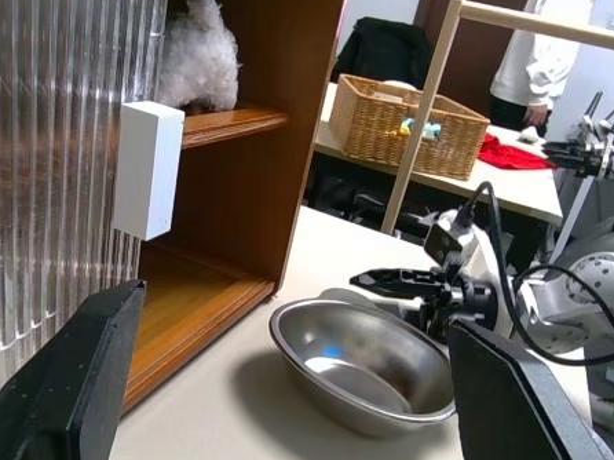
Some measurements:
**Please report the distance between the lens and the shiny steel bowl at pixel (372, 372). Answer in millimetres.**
422 millimetres

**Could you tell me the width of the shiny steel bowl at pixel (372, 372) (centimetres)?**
13.8 centimetres

